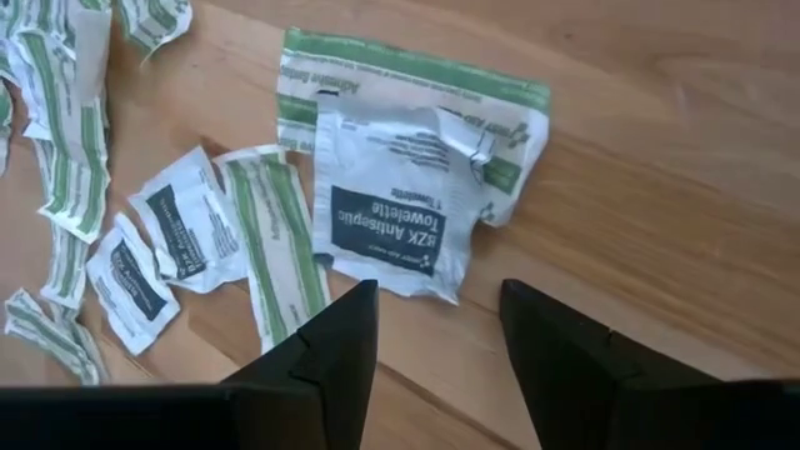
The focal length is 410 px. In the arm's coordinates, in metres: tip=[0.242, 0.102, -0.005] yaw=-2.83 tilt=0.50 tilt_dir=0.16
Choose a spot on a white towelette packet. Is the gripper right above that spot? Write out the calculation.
White towelette packet: pixel (398, 215)
Spot straight below the gripper: (456, 284)
Gap right in the image ≈ -0.019 m
Gap up in the image ≈ 0.018 m
Image right, in the arm's axes = (cos(yaw), sin(yaw)) = (cos(-2.83), sin(-2.83)) = (-0.952, -0.307)
Image up, in the arm's axes = (-sin(yaw), cos(yaw)) = (0.307, -0.952)
Move = gap right × image right + gap up × image up = -0.019 × (-0.952, -0.307) + 0.018 × (0.307, -0.952) = (0.024, -0.011) m
New position = tip + move = (0.242, 0.102) + (0.024, -0.011) = (0.266, 0.091) m
Length of the move = √(0.024² + (-0.011)²) = 0.026 m
Lined up (within 0.02 m)? 0.026 ≥ 0.02, so no
